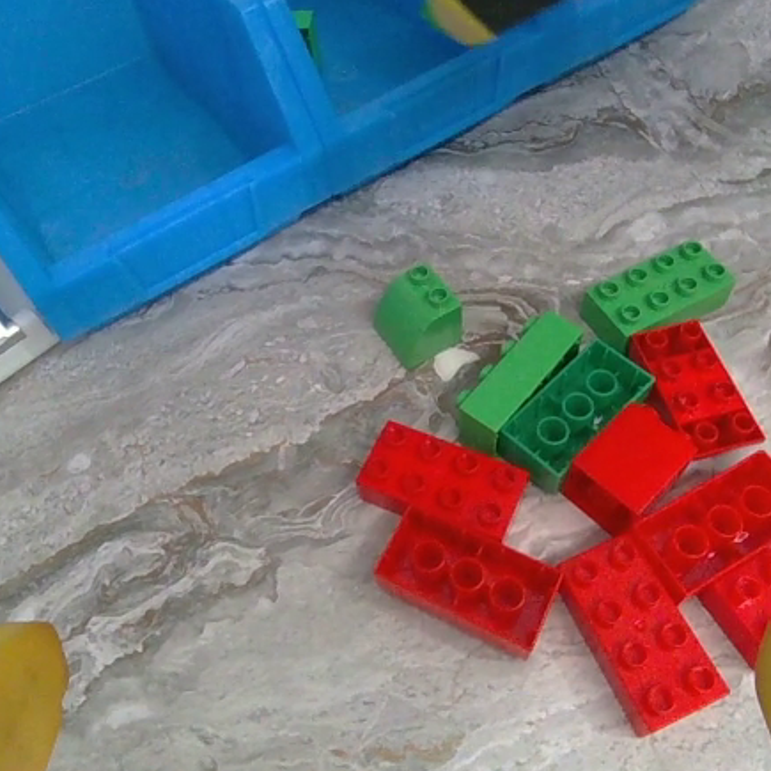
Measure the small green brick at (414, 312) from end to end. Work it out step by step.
Actual size ≈ 4.1 cm
Endpoints: (391, 282), (444, 350)
Size in pixels = √((444 - 391)² + (350 - 282)²) = 86 px
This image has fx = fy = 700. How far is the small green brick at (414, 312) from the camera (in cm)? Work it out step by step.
Distance = focal length × actual size / size in pixels = 700 × 4.1 / 86 = 33.4 cm
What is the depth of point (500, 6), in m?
0.26
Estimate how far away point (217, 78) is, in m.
0.38
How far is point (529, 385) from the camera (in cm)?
28.7
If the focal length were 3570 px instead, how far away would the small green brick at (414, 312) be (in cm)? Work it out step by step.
Distance = focal length × actual size / size in pixels = 3570 × 4.1 / 86 = 170.2 cm
